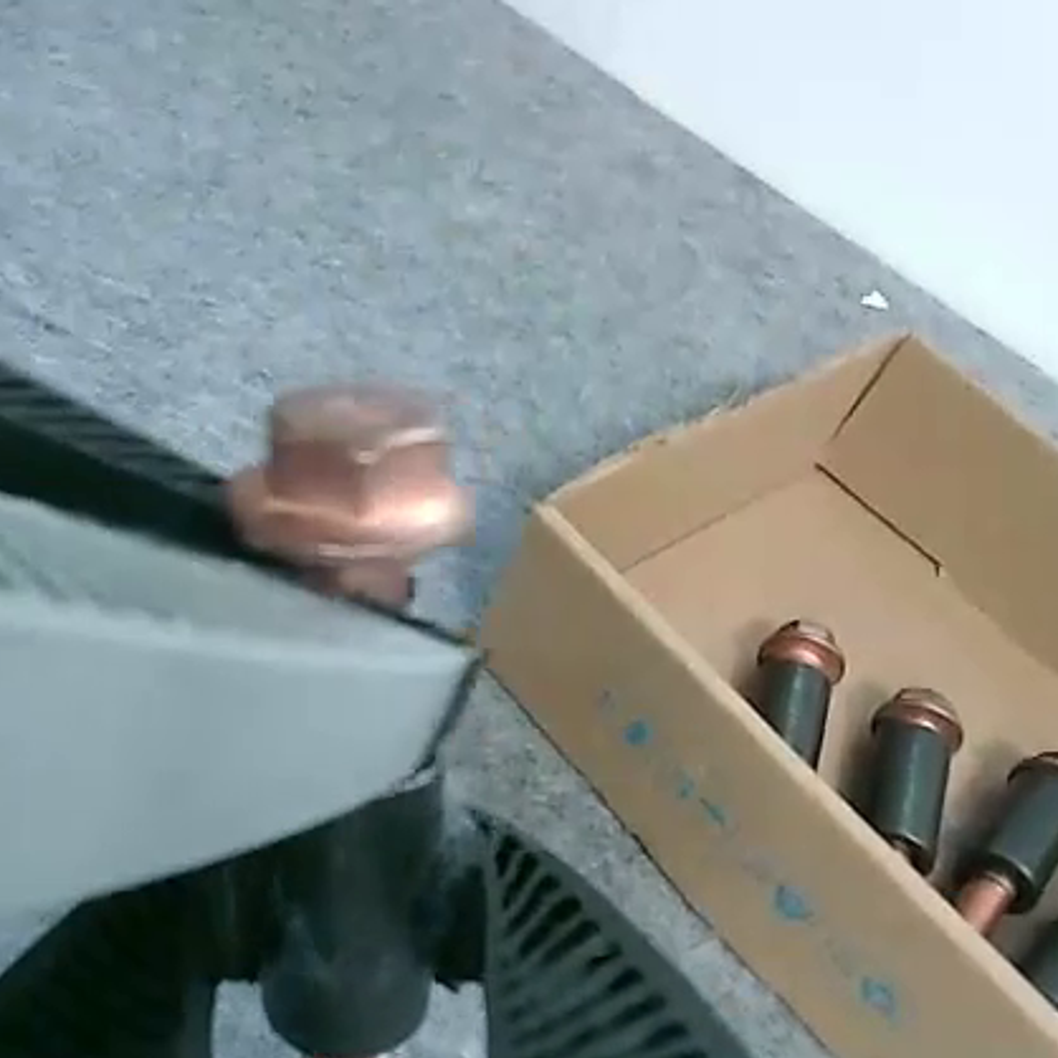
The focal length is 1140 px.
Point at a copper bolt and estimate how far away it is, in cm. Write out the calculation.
Location: (808, 644)
Endpoints: (767, 638), (840, 657)
Size in the image = √((840 - 767)² + (657 - 638)²) = 75 px
Physical size ≈ 1.8 cm
Depth = focal length × physical size / size in the image = 1140 × 1.8 / 75 = 27.4 cm
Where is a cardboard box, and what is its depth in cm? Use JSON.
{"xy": [869, 499], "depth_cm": 34.3}
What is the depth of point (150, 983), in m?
0.097
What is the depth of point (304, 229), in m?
0.367
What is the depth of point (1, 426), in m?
0.098
